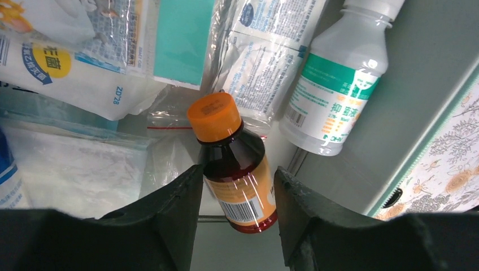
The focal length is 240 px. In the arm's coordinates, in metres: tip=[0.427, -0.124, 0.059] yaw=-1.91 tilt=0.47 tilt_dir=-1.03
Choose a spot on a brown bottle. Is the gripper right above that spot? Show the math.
Brown bottle: at (236, 173)
Where the gripper would land: (237, 168)
Error right in the picture ≈ -0.004 m
Error up in the picture ≈ 0.004 m
Picture right, in the arm's axes = (cos(yaw), sin(yaw)) = (cos(-1.91), sin(-1.91)) = (-0.333, -0.943)
Picture up, in the arm's axes = (-sin(yaw), cos(yaw)) = (0.943, -0.333)
Move = error right * picture right + error up * picture up = -0.004 * (-0.333, -0.943) + 0.004 * (0.943, -0.333) = (0.005, 0.002) m
New position = tip + move = (0.427, -0.124) + (0.005, 0.002) = (0.432, -0.122) m
Distance to move = sqrt(0.005^2 + 0.002^2) = 0.005 m
Lined up (within 0.02 m)? 0.005 < 0.02, so yes
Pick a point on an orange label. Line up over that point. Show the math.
Orange label: at (245, 195)
Where the gripper would land: (237, 168)
Error right in the picture ≈ 0.001 m
Error up in the picture ≈ -0.013 m
Picture right, in the arm's axes = (cos(yaw), sin(yaw)) = (cos(-1.91), sin(-1.91)) = (-0.333, -0.943)
Picture up, in the arm's axes = (-sin(yaw), cos(yaw)) = (0.943, -0.333)
Move = error right * picture right + error up * picture up = 0.001 * (-0.333, -0.943) + (-0.013) * (0.943, -0.333) = (-0.013, 0.003) m
New position = tip + move = (0.427, -0.124) + (-0.013, 0.003) = (0.414, -0.121) m
Distance to move = sqrt((-0.013)^2 + 0.003^2) = 0.013 m
Lined up already (within 0.02 m)? 0.013 < 0.02, so yes
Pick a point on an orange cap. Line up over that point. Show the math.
Orange cap: at (213, 114)
Where the gripper would land: (237, 168)
Error right in the picture ≈ -0.013 m
Error up in the picture ≈ 0.039 m
Picture right, in the arm's axes = (cos(yaw), sin(yaw)) = (cos(-1.91), sin(-1.91)) = (-0.333, -0.943)
Picture up, in the arm's axes = (-sin(yaw), cos(yaw)) = (0.943, -0.333)
Move = error right * picture right + error up * picture up = -0.013 * (-0.333, -0.943) + 0.039 * (0.943, -0.333) = (0.041, -0.001) m
New position = tip + move = (0.427, -0.124) + (0.041, -0.001) = (0.468, -0.125) m
Distance to move = sqrt(0.041^2 + (-0.001)^2) = 0.041 m
Lined up already (within 0.02 m)? 0.041 >= 0.02, so no
